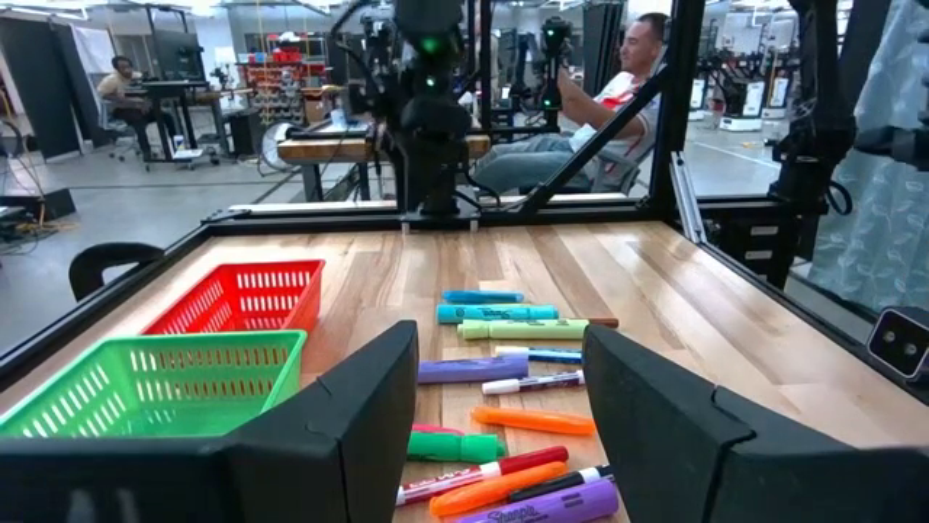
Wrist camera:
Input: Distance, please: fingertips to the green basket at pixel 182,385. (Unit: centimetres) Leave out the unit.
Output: 34.4
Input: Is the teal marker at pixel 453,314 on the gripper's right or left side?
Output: left
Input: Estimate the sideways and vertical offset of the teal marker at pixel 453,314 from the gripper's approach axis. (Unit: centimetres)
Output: left 2.5, down 15.1
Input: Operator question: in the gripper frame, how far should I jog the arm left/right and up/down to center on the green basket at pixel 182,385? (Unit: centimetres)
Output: left 22.9, down 15.2
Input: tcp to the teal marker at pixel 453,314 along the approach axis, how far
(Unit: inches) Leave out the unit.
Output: 13.1
